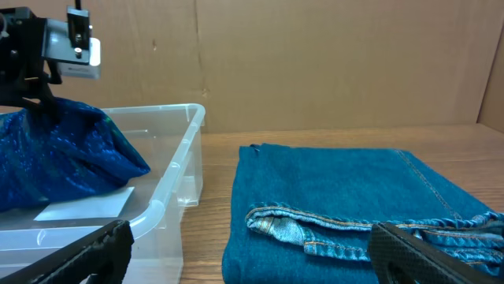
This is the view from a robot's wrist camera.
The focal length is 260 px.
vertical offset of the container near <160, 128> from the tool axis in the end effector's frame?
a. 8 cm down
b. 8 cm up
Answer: a.
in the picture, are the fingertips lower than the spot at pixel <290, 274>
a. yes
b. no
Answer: b.
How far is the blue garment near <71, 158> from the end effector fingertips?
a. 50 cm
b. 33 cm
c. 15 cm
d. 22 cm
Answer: b.
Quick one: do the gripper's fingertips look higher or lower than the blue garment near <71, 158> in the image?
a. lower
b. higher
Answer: a.
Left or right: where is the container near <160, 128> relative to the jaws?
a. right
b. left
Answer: b.
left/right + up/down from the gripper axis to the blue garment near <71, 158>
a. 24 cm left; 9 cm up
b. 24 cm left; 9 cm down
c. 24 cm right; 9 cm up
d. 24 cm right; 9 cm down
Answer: b.
